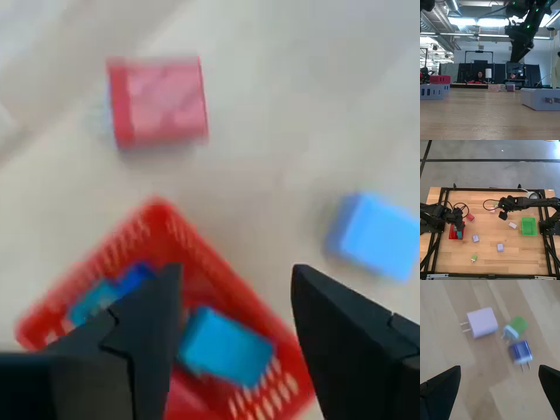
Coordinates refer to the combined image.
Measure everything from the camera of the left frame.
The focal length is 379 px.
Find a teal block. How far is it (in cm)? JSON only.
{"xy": [221, 348], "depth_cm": 24.4}
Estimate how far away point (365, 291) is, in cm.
28.8
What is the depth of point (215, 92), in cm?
27.9
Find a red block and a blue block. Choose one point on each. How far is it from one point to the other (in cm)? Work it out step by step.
Red block: pixel (159, 102), depth ~ 22.0 cm
Blue block: pixel (378, 237), depth ~ 26.0 cm
Difference across the image ~ 16.8 cm
Depth difference = 26.0 - 22.0 = 4.0 cm
Straight-line distance = sqrt(difference across the image**2 + depth difference**2) = sqrt(16.8**2 + 4.0**2) = 17.3 cm
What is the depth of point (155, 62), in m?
0.27
